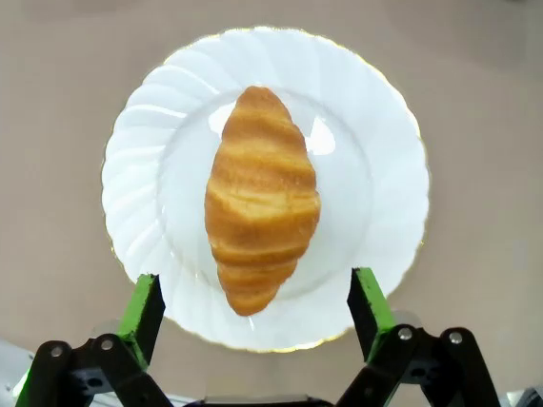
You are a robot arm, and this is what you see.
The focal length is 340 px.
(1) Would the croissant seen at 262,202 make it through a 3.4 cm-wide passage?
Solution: No
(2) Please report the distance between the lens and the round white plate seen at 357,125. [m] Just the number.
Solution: 0.207
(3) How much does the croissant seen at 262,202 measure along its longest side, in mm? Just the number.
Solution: 132
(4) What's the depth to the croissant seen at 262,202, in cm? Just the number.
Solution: 18.6
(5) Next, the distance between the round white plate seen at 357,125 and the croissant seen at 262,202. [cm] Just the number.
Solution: 8.1
